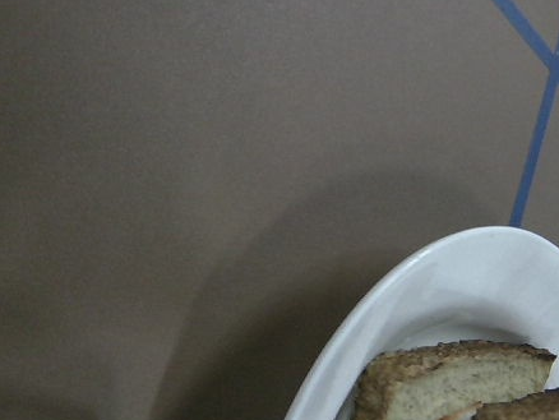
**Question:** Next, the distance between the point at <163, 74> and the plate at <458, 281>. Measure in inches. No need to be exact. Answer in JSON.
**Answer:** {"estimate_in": 5}

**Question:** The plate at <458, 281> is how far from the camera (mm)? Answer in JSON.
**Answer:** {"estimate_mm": 215}

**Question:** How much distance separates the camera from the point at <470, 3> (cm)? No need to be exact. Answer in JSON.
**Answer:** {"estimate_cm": 26}

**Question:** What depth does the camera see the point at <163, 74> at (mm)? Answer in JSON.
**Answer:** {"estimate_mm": 170}

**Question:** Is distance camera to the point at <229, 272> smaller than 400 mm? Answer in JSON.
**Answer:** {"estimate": true}

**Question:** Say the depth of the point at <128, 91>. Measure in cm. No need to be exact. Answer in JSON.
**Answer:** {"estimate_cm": 16}

